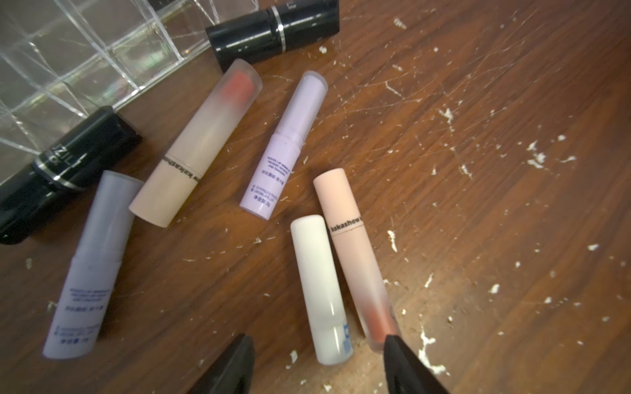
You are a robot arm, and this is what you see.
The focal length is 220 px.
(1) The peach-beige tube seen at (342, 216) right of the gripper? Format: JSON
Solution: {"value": true}
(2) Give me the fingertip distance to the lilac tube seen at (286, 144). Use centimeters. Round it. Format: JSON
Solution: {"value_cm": 9}
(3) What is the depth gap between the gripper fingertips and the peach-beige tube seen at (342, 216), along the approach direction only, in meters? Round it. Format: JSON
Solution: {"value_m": 0.04}
